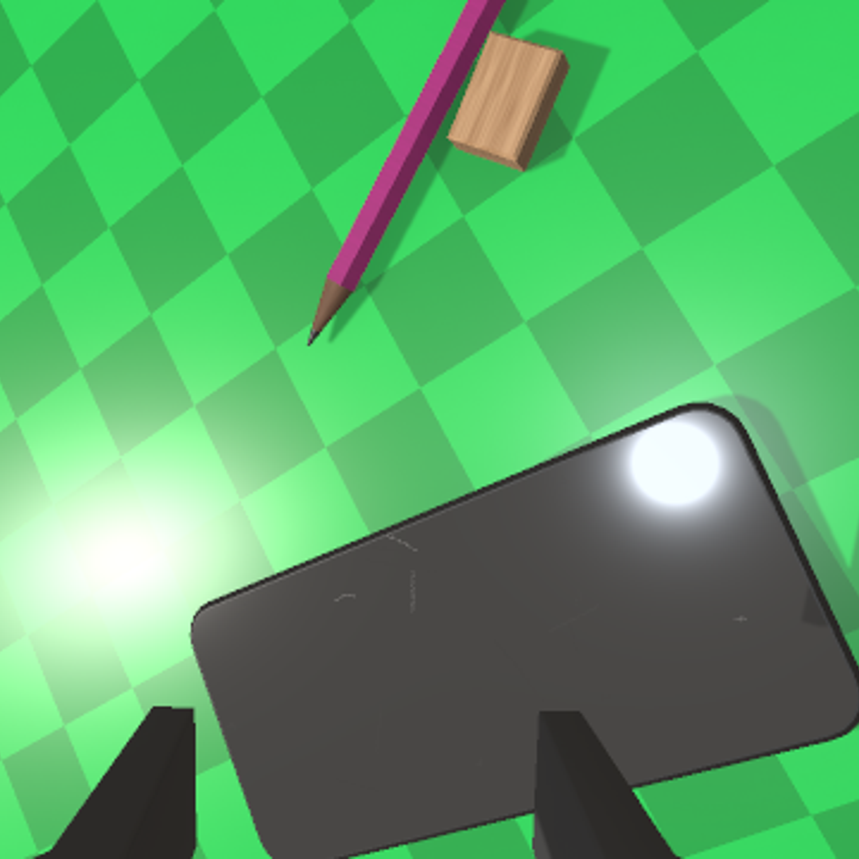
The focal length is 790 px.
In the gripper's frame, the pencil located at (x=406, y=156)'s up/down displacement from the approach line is 10.3 centimetres up.
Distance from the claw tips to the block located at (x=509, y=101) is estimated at 14.4 centimetres.
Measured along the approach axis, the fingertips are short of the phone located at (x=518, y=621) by 7.1 centimetres.
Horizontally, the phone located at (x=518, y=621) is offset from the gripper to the right.
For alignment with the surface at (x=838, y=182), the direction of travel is right.
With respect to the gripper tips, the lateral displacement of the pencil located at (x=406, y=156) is 0.9 centimetres right.
